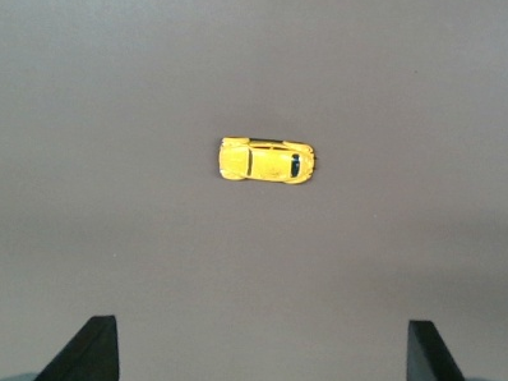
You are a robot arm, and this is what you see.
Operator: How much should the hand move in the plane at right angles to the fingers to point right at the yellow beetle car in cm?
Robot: right: 0.1 and up: 0.4
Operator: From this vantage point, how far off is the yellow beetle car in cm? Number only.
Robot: 53.5
